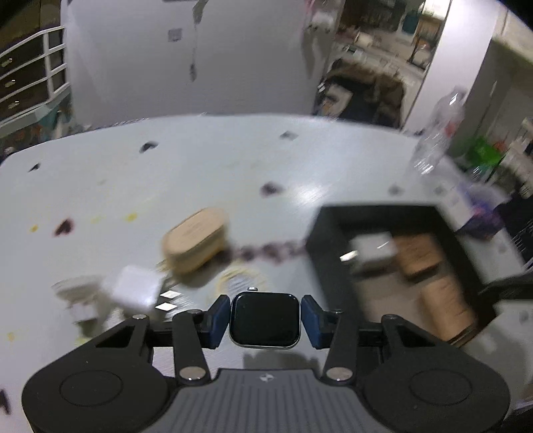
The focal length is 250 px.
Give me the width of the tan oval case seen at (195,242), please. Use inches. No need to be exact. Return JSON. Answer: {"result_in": 2}
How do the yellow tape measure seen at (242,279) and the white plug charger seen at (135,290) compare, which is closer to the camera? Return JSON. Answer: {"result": "white plug charger"}
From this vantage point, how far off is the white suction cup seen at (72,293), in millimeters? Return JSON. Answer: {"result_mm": 164}
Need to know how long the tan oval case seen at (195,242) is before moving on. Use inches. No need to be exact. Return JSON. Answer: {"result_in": 3}
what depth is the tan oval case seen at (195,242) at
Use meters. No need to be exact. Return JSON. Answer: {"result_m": 0.22}
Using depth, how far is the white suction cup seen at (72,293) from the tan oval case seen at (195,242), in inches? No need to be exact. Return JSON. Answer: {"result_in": 5}
